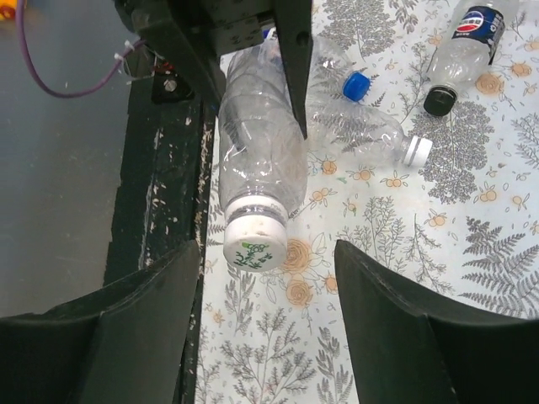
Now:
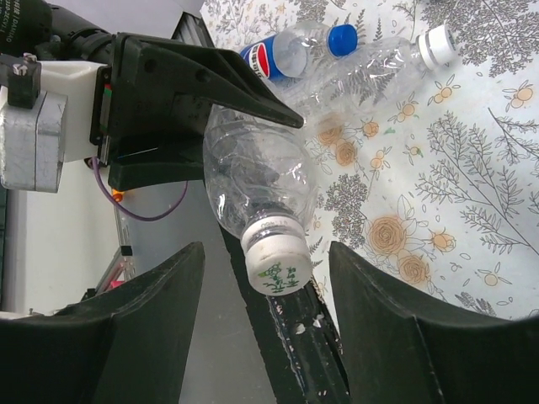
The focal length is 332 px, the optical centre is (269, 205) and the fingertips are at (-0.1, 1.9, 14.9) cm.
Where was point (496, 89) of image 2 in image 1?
[426, 205]
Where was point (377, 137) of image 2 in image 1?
[330, 177]
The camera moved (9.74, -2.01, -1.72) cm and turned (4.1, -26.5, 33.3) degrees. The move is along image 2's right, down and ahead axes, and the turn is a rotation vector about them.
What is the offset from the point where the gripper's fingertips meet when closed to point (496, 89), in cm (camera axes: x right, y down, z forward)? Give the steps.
Match in image 1: (426, 205)
Lens distortion: small
Without the rotation = (426, 205) rotated by (-4.1, 26.5, -33.3) degrees = (640, 54)
Parallax in x = 640 − 496 = 144 px
Pixels from centre = 640 − 269 = 371 px
Depth = (focal length × move right − pixels from centre × move ahead) / parallax = (332 × 9.74 − 371 × (-1.72)) / 144 = (3233.68 − (-638.12)) / 144 = 3871.8 / 144 = 26.9 cm
Right of the camera ≈ 18.6 cm
Down from the camera ≈ -9.6 cm
Offset = (right, down, depth) − fingertips = (18.6, -9.6, 26.9) − (-0.1, 1.9, 14.9) = (18.7, -11.5, 12.0) cm
Between the fingers? no
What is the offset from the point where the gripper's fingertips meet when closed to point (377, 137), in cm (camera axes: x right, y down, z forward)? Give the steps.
Match in image 1: (330, 177)
Lens distortion: small
Without the rotation = (330, 177) rotated by (-4.1, 26.5, -33.3) degrees = (480, 112)
Parallax in x = 480 − 377 = 103 px
Pixels from centre = 480 − 269 = 211 px
Depth = (focal length × move right − pixels from centre × move ahead) / parallax = (332 × 9.74 − 211 × (-1.72)) / 103 = (3233.68 − (-362.92)) / 103 = 3596.6 / 103 = 34.9 cm
Right of the camera = (x − centre x) × depth / focal length = (377 − 269) × 34.9 / 332 = 11.4 cm
Down from the camera = (y − centre y) × depth / focal length = (137 − 205) × 34.9 / 332 = -7.1 cm
Offset = (right, down, depth) − fingertips = (11.4, -7.1, 34.9) − (-0.1, 1.9, 14.9) = (11.5, -9.0, 20.0) cm
Between the fingers? no
